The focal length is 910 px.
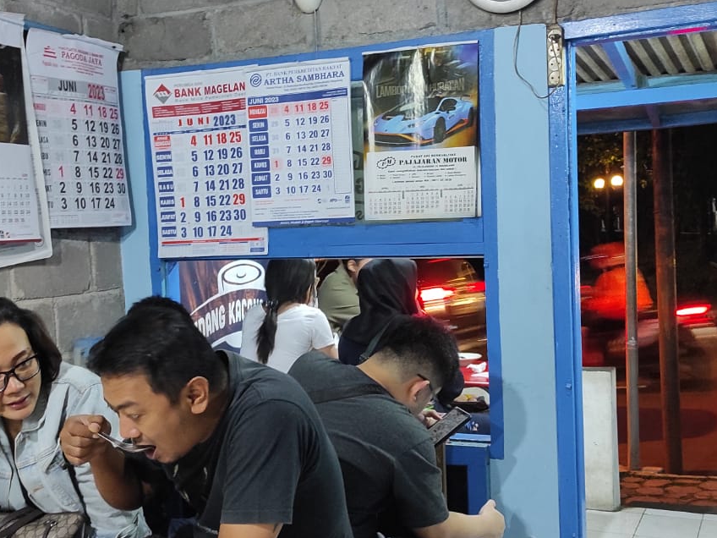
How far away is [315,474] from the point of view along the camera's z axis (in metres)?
2.02

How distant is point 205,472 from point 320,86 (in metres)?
1.69

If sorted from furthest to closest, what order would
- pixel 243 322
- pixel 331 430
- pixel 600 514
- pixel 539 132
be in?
pixel 600 514 > pixel 243 322 > pixel 539 132 > pixel 331 430

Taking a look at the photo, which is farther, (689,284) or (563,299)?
(689,284)

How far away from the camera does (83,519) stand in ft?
7.71

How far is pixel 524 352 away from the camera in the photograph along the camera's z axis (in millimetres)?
3155

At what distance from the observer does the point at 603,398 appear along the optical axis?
5.19 m

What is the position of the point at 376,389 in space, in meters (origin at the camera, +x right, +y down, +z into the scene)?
(0.05, 0.35, 2.63)

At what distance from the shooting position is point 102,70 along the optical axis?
3494 millimetres

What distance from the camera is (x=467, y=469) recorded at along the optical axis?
3.31 m

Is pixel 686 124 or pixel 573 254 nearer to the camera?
pixel 573 254

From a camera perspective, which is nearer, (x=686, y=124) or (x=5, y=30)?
(x=5, y=30)

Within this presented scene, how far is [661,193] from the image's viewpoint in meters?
6.31

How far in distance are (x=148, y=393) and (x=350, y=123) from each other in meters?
1.65

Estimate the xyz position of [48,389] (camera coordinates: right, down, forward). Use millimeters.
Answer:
(-874, 340, 2523)

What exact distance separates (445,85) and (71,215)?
4.73ft

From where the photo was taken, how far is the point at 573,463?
3.18 metres

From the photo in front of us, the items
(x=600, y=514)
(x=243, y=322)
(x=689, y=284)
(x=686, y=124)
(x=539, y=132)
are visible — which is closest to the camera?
(x=539, y=132)

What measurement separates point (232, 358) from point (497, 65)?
1557 mm

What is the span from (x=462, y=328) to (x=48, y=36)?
3339 millimetres

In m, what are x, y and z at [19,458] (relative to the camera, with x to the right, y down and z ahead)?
(-0.93, 0.52, 2.44)

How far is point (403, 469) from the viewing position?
2465 mm

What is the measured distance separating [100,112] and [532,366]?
6.16 ft
